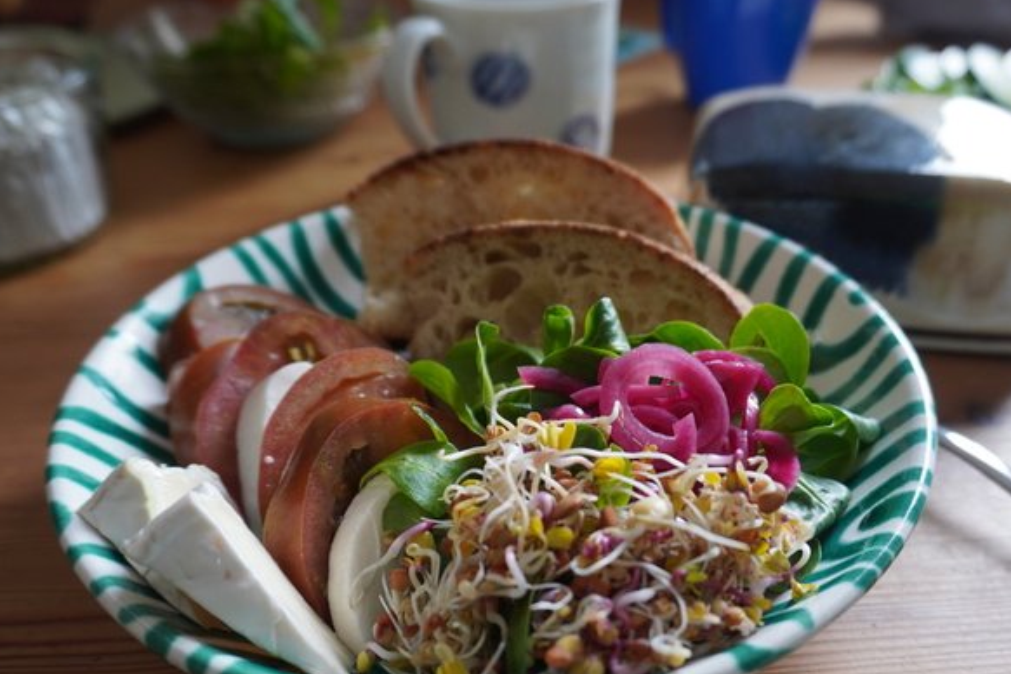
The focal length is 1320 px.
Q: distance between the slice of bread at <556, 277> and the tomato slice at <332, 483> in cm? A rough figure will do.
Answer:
~10 centimetres
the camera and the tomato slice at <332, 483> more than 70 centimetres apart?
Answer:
No
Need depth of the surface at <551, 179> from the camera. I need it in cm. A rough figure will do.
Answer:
~41 centimetres
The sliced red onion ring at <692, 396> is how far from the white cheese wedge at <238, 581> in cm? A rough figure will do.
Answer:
~11 centimetres
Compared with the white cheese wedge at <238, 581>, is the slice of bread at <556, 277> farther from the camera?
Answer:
Yes
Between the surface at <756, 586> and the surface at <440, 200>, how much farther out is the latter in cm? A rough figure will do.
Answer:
~13 centimetres
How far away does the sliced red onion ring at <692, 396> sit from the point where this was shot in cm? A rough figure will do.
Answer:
~31 centimetres
